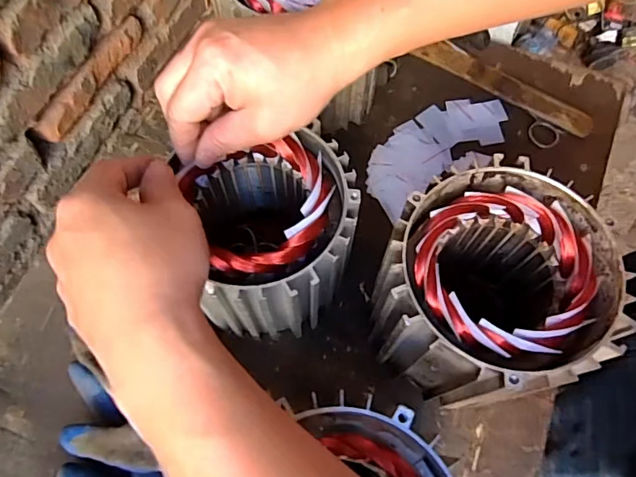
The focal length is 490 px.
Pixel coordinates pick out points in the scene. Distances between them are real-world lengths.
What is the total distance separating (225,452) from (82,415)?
0.27 m

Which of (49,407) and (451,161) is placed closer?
(49,407)

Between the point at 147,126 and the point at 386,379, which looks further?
the point at 147,126

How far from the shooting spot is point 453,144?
1.662 feet

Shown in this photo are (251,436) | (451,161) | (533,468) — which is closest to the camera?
(251,436)

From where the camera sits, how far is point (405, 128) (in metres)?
0.52

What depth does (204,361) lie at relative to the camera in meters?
0.20

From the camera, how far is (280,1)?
0.38m

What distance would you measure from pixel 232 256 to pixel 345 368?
0.16 meters

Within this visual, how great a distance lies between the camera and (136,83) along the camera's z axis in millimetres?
758

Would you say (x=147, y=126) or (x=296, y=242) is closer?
(x=296, y=242)

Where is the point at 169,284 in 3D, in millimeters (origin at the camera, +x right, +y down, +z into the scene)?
(-64, 20, 213)

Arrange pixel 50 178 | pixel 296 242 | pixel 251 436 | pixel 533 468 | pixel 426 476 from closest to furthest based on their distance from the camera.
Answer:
1. pixel 251 436
2. pixel 426 476
3. pixel 296 242
4. pixel 533 468
5. pixel 50 178

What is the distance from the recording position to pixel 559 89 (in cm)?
52.5

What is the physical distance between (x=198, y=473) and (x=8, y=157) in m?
0.54

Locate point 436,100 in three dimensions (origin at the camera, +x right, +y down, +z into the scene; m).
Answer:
(0.126, -0.147, 0.524)

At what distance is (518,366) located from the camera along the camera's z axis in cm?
28.5

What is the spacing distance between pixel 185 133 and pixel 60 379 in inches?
9.60

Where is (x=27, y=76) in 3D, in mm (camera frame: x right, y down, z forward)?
(-333, -185, 565)

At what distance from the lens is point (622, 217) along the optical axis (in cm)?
128.5

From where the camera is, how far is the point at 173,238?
231 mm

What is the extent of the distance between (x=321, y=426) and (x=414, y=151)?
1.025ft

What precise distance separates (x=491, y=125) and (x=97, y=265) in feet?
1.41
